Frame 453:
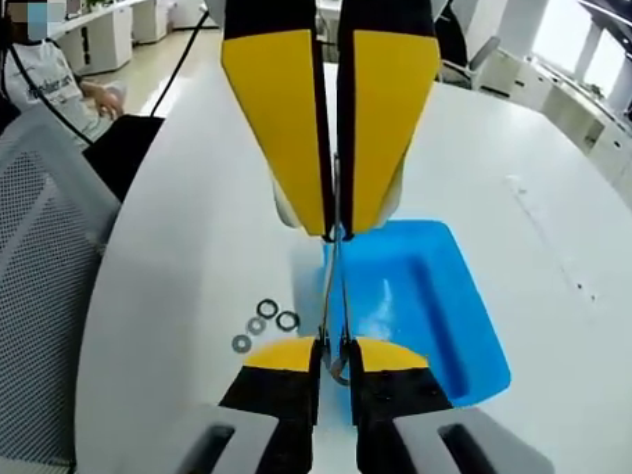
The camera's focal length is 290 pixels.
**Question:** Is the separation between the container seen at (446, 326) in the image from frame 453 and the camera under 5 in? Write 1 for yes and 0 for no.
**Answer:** 0

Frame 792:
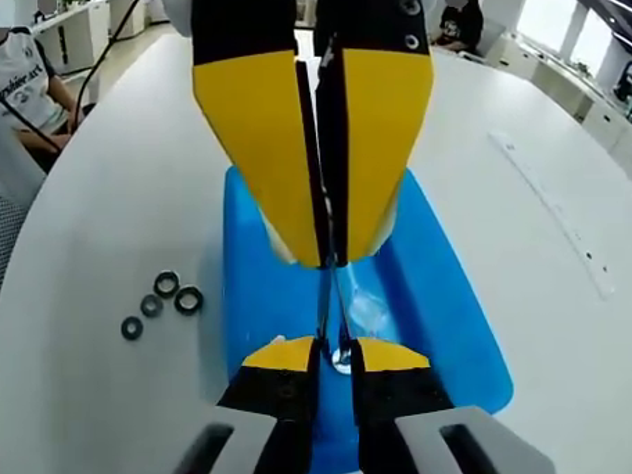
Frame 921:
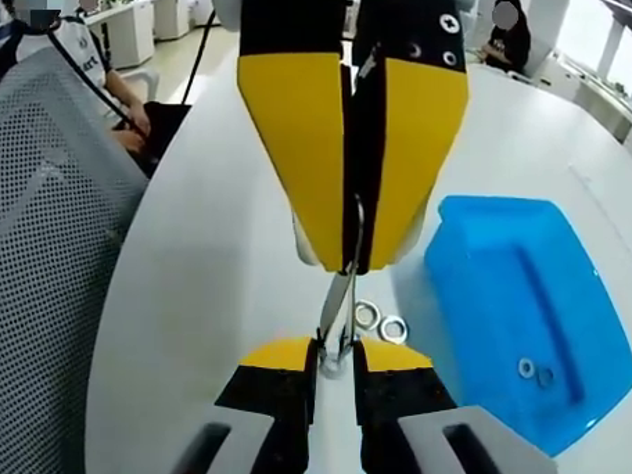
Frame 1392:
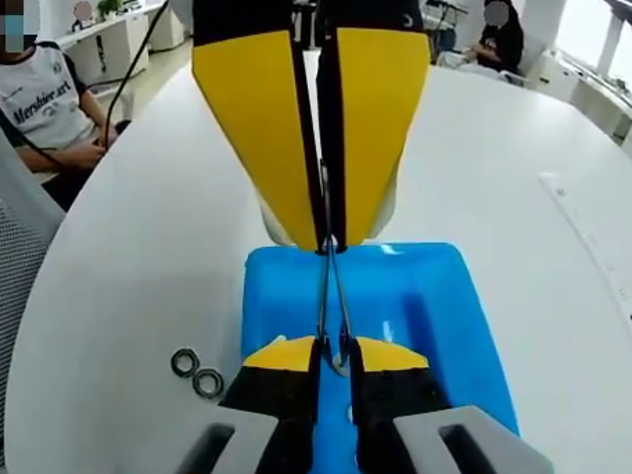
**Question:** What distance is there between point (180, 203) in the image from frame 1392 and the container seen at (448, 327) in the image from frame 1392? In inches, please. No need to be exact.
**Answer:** They're about 9 in apart.

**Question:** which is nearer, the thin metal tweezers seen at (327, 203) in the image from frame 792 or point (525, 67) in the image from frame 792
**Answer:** Pretty sure it's the thin metal tweezers seen at (327, 203) in the image from frame 792.

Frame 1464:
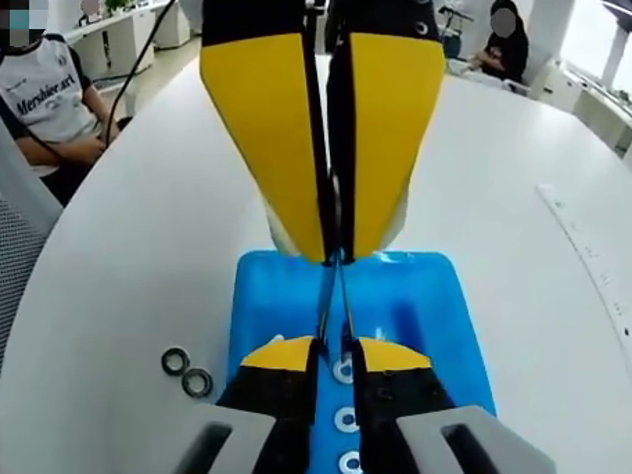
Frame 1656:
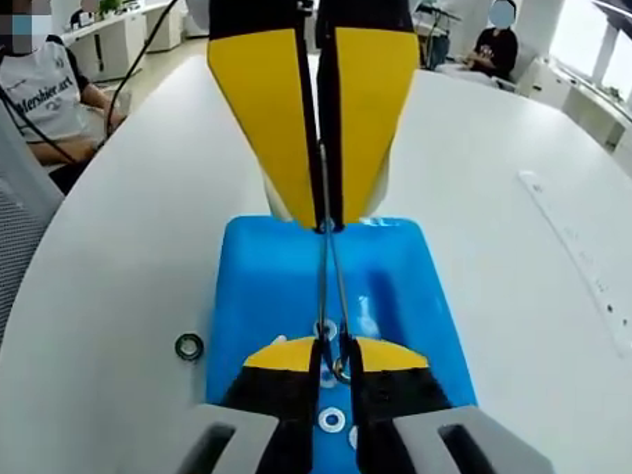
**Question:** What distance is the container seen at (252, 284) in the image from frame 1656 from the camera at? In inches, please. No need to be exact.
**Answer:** 8 in from the camera.

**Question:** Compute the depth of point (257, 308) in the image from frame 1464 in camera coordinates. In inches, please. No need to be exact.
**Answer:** Point (257, 308) in the image from frame 1464 sits about 7 in away.

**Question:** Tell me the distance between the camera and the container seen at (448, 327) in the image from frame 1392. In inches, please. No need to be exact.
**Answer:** Close to 6 in.

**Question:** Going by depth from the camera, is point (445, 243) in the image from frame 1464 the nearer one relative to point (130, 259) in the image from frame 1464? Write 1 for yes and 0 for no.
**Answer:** 0

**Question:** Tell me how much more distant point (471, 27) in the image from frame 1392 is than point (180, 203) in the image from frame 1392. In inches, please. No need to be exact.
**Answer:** Roughly 66 in.

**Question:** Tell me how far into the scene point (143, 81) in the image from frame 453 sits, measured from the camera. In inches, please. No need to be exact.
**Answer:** Around 81 in.

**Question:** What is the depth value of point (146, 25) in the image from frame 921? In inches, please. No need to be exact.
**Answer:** Close to 85 in.

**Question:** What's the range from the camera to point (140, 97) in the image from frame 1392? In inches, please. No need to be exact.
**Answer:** The camera is 79 in from point (140, 97) in the image from frame 1392.

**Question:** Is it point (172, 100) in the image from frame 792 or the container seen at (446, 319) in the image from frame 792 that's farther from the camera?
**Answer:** Point (172, 100) in the image from frame 792 is the farther one.

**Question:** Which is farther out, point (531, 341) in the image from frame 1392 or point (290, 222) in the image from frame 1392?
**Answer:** Point (531, 341) in the image from frame 1392 is farther.

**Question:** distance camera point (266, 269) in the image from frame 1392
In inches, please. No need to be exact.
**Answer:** It's roughly 6 in from the lens.

